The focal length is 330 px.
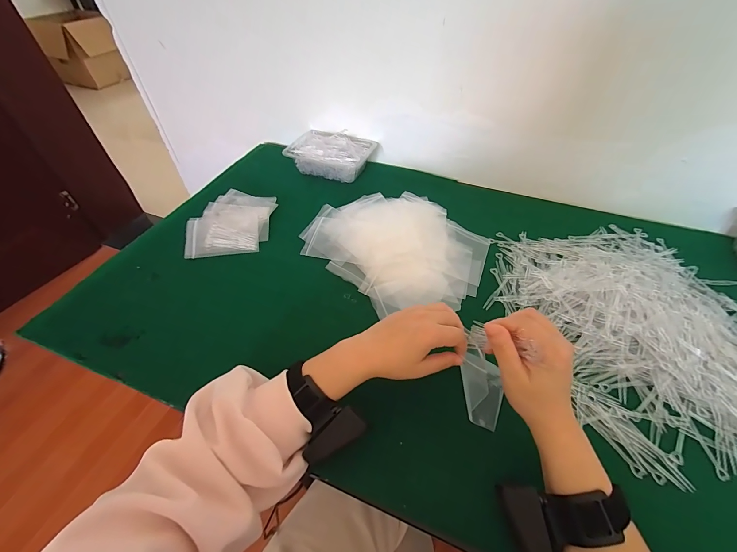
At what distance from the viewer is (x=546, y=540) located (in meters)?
0.271

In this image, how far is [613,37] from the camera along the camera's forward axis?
49.4 centimetres

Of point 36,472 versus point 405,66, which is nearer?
point 405,66

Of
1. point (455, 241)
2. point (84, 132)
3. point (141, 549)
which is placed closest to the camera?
point (141, 549)

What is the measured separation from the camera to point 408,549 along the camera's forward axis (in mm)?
491

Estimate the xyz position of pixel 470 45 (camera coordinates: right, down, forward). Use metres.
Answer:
(0.168, -0.381, 0.536)

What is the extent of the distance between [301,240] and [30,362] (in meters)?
1.312

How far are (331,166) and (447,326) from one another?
1.506 feet

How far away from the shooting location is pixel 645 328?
427mm

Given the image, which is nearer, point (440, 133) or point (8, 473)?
point (440, 133)

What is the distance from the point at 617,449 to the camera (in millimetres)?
354

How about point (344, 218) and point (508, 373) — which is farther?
point (344, 218)

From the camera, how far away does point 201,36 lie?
2.381ft

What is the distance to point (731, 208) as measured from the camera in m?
0.554

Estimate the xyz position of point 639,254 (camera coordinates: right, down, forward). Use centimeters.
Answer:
(44.7, -3.6, 53.7)

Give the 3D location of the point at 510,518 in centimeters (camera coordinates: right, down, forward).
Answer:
(12.4, 21.2, 28.4)

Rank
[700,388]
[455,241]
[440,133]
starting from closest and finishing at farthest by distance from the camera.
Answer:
1. [700,388]
2. [455,241]
3. [440,133]

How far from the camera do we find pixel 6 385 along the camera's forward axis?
112.6 centimetres

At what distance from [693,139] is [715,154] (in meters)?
0.049

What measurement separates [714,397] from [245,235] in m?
0.683

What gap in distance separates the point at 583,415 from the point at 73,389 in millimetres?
1494

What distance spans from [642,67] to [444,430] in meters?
0.625

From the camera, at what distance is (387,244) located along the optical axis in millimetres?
539
